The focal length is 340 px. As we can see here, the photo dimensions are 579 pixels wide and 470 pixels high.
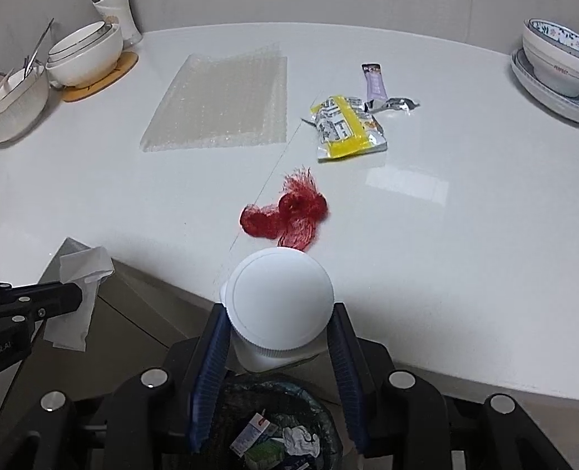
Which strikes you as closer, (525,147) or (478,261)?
(478,261)

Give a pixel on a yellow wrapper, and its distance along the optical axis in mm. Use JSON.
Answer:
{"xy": [345, 126], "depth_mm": 344}

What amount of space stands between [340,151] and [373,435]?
0.304 m

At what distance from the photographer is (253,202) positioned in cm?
32.6

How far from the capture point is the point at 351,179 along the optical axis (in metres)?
0.327

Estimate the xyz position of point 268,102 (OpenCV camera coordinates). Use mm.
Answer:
(-26, -172, 422)

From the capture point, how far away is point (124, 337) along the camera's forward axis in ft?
1.648

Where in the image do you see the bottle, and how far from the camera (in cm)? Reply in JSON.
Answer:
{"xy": [280, 306], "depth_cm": 10.9}

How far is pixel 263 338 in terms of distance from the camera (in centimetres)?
10.5

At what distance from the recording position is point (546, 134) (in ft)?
1.103

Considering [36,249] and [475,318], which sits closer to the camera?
[475,318]

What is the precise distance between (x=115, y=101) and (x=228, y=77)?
209 mm

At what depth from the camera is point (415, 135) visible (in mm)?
354

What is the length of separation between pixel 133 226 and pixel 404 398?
32.7cm

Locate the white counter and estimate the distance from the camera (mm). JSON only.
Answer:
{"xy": [467, 257], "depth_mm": 263}

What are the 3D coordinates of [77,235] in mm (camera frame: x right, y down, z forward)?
(-241, 1, 337)

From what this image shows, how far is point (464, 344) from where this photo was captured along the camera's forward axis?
0.224 m

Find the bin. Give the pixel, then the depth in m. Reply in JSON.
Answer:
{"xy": [273, 430], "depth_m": 0.660}

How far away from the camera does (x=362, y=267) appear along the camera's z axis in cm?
27.3

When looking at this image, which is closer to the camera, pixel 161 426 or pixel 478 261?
pixel 161 426

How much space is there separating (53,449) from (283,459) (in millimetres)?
733
